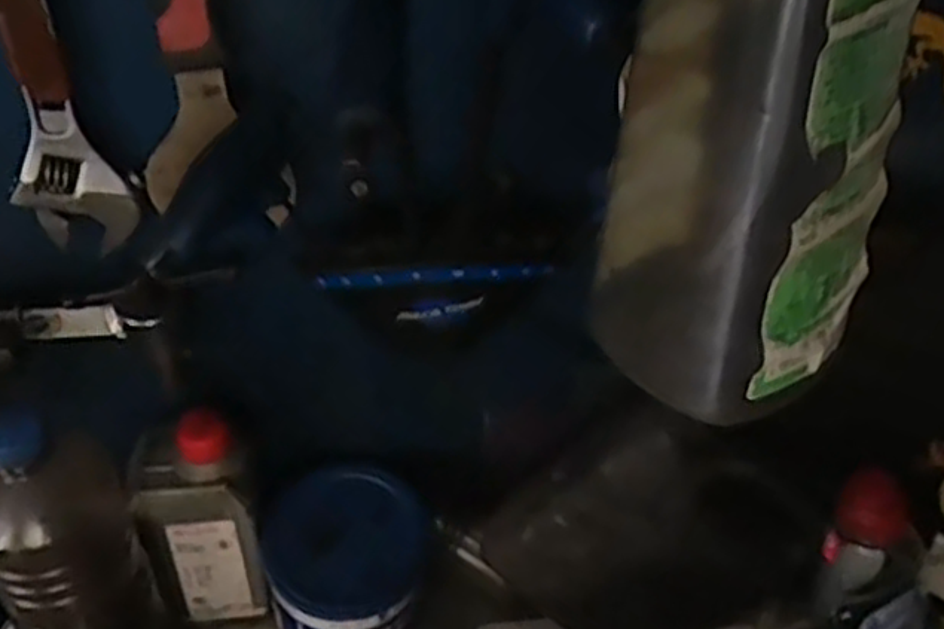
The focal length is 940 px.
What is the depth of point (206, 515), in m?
0.58
